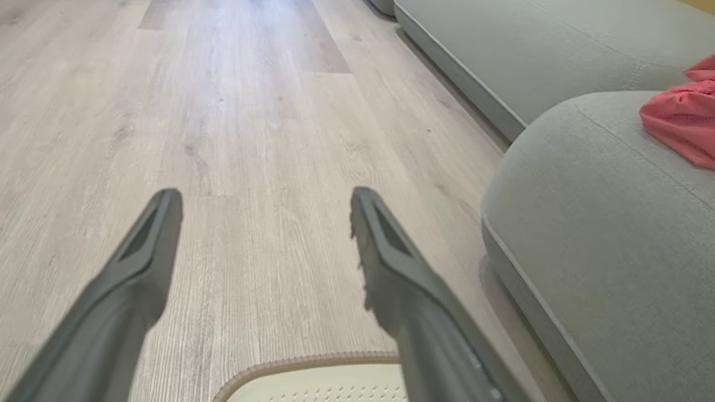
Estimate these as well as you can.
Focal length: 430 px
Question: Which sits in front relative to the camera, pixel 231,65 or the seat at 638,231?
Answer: The seat at 638,231 is closest.

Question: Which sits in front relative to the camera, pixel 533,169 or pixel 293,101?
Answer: Pixel 533,169 is closest.

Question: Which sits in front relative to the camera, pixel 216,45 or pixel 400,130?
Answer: Pixel 400,130 is closest.

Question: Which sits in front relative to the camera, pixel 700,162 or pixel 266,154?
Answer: Pixel 700,162 is closest.

